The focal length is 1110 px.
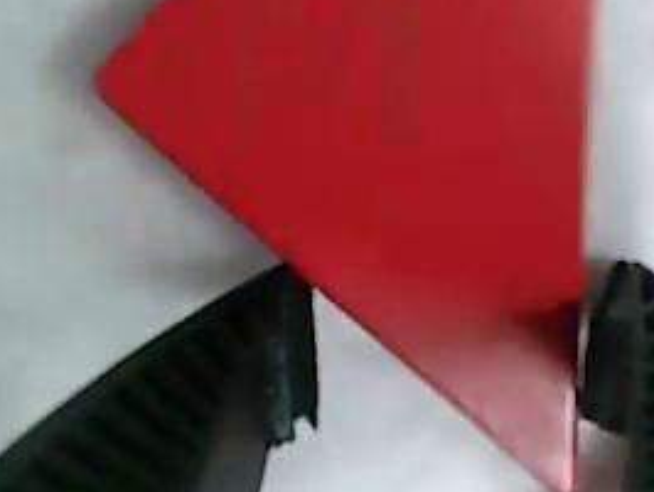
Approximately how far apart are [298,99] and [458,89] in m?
0.02

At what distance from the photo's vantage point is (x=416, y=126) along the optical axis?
0.418ft

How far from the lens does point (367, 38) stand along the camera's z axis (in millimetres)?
125

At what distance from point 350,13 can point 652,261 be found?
0.04m

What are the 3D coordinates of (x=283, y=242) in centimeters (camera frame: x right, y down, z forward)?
(-0.5, 0.0, 13.1)

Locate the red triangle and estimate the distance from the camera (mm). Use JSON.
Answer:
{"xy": [392, 111], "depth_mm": 127}

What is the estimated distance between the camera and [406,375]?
0.458ft

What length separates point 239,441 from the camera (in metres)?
0.11

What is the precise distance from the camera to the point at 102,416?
0.10 m

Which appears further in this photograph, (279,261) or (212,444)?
(279,261)

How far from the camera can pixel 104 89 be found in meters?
0.13

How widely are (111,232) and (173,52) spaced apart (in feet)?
0.08

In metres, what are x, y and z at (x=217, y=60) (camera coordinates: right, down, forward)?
(-0.012, -0.021, 0.126)

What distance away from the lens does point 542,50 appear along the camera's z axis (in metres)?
0.12

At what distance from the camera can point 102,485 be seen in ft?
0.32

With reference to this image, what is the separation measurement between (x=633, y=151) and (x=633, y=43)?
12mm
